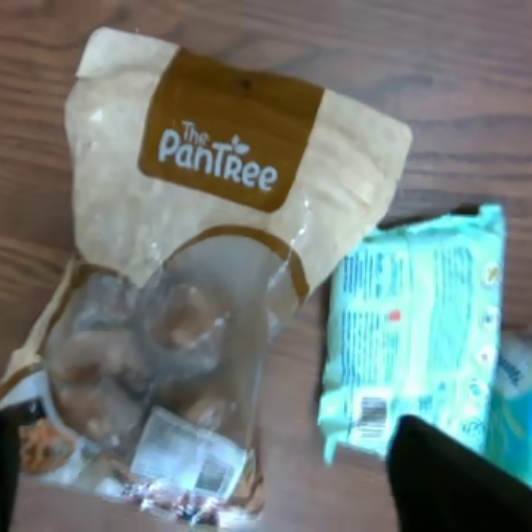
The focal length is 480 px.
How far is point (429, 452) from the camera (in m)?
0.080
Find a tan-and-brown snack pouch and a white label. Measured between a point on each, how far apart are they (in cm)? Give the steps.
Tan-and-brown snack pouch: at (237, 163), depth ≈ 20.0 cm
White label: at (185, 455), depth ≈ 22.2 cm
Difference in the image plane ≈ 13.3 cm
Depth difference = 22.2 - 20.0 = 2.2 cm
Distance = sqrt(difference in the image plane^2 + depth difference^2) = sqrt(13.3^2 + 2.2^2) = 13.5 cm
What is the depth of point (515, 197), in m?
0.228
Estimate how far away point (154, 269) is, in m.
0.213
